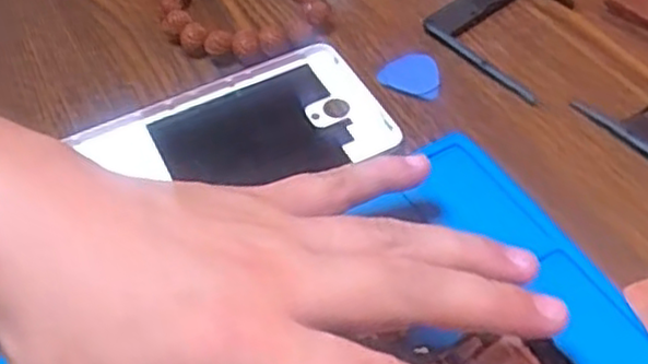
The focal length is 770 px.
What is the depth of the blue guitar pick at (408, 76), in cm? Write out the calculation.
Opposite edges: (376, 76), (440, 77)
Actual size ≈ 3.2 cm
Size in pixels = √((440 - 376)² + (77 - 76)²) = 64 px
Depth = focal length × actual size / size in pixels = 770 × 3.2 / 64 = 38.5 cm
